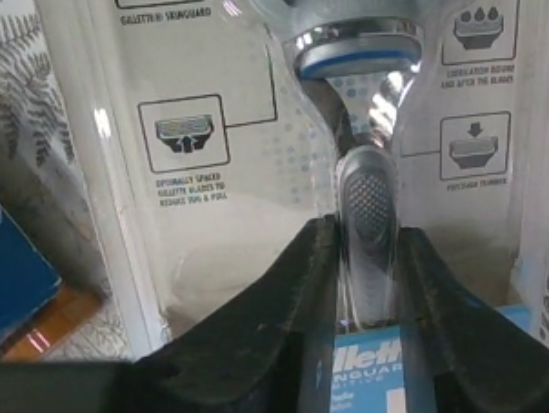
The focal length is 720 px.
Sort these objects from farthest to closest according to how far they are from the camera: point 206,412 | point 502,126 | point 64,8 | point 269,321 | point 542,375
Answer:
point 502,126
point 64,8
point 269,321
point 542,375
point 206,412

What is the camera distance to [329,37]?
0.422ft

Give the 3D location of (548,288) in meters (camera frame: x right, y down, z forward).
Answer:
(0.089, 0.027, 0.225)

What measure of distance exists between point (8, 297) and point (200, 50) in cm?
19.7

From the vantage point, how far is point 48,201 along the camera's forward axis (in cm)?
34.4

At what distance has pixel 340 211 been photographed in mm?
141

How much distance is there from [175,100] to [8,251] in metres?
0.190

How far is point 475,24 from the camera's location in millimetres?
140

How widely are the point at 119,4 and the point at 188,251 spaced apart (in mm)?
53

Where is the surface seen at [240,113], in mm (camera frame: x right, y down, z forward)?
(-6, -18, 139)

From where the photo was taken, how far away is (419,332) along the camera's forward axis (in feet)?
0.288

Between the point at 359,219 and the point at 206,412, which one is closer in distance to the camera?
the point at 206,412

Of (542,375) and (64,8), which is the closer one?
(542,375)

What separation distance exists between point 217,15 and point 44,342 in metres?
0.236

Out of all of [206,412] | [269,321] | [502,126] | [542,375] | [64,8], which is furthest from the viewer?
[502,126]

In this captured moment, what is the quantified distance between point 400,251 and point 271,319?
39 millimetres

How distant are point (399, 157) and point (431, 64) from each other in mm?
21

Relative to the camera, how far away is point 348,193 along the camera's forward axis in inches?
5.41

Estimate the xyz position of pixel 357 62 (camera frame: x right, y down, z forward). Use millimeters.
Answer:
(15, -27, 131)

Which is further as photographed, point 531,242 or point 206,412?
point 531,242

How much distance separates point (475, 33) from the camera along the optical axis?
141mm

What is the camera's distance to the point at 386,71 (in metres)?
0.138

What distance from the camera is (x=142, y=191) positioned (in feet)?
0.472
